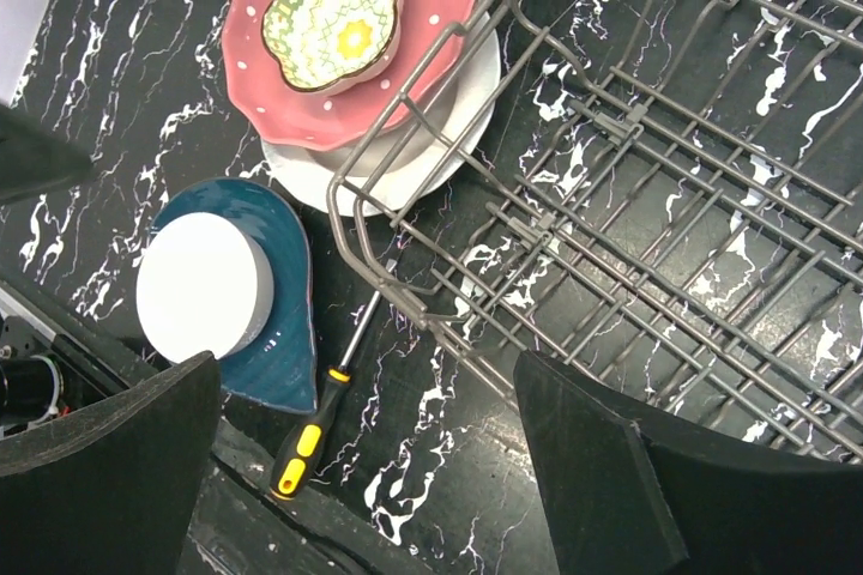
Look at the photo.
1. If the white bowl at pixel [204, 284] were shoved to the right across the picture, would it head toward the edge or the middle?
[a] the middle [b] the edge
[a]
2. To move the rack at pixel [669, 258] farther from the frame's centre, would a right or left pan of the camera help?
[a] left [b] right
[a]
